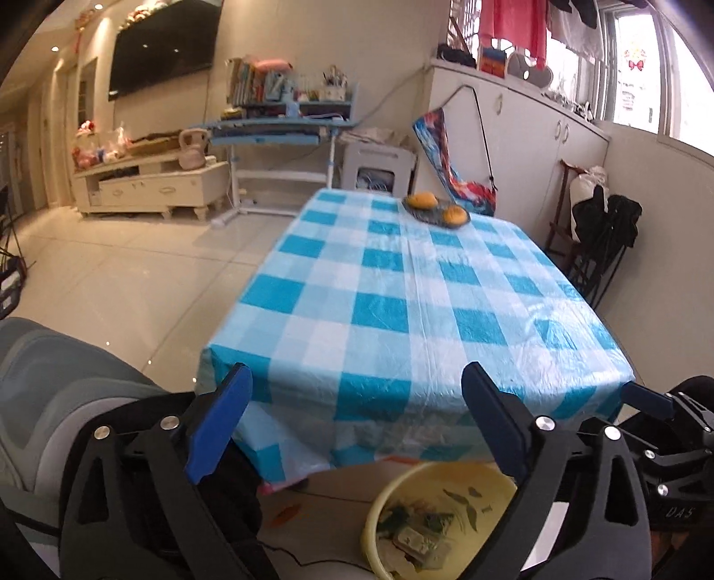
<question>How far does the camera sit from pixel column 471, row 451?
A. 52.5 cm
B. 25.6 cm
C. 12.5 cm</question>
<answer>B</answer>
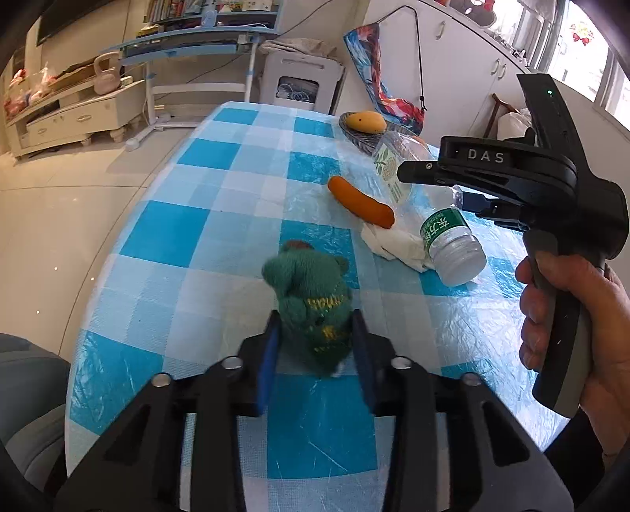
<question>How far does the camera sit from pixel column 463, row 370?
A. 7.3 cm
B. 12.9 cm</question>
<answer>B</answer>
